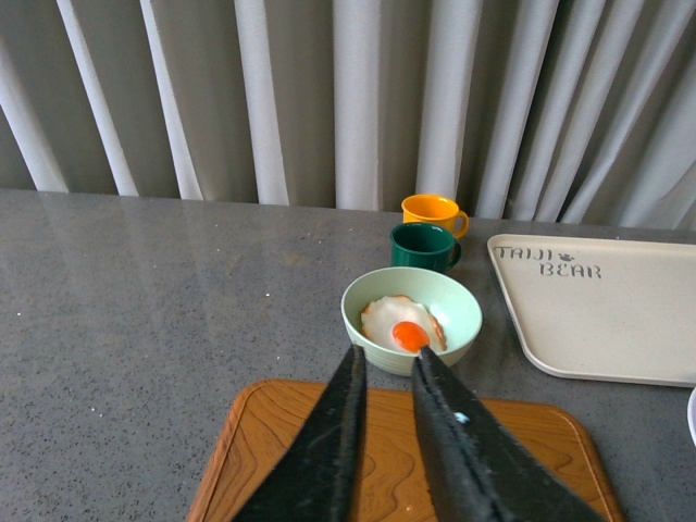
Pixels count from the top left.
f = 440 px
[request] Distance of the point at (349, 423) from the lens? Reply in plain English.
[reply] Along the camera's viewing axis, the point at (349, 423) is 2.8in out.
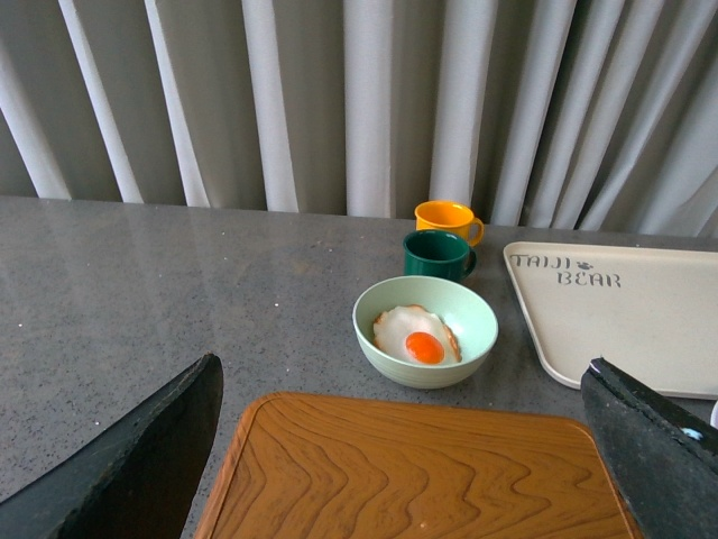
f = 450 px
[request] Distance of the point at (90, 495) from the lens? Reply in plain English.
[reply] Along the camera's viewing axis, the point at (90, 495) is 2.4in out.
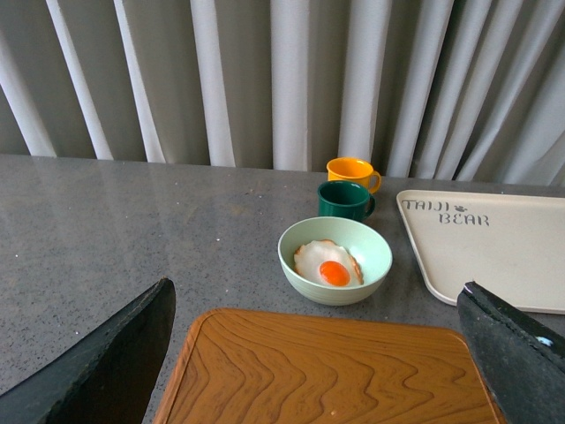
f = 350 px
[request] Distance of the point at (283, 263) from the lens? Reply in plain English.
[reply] Along the camera's viewing axis, the point at (283, 263) is 14.9in out.
